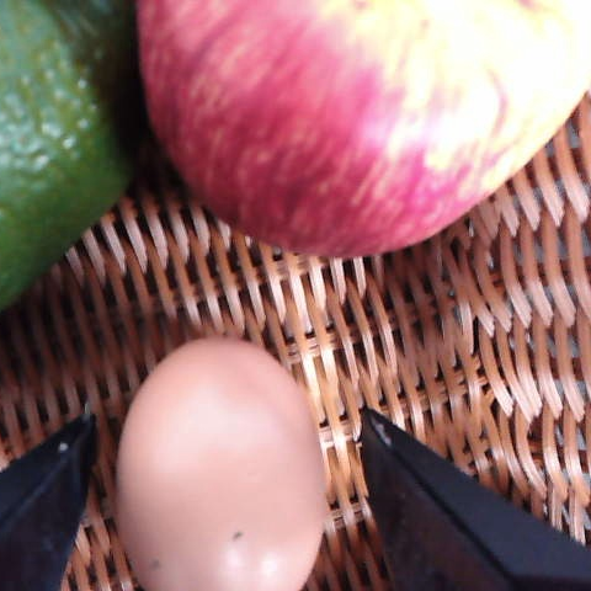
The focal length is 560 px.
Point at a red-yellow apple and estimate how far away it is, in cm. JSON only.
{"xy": [339, 128], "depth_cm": 6.9}
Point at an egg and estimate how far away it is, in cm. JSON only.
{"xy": [222, 507], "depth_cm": 10.2}
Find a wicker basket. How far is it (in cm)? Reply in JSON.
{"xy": [473, 333], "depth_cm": 14.2}
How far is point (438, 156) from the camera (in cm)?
7.1
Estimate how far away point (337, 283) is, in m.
0.14
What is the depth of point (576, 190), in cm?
11.0
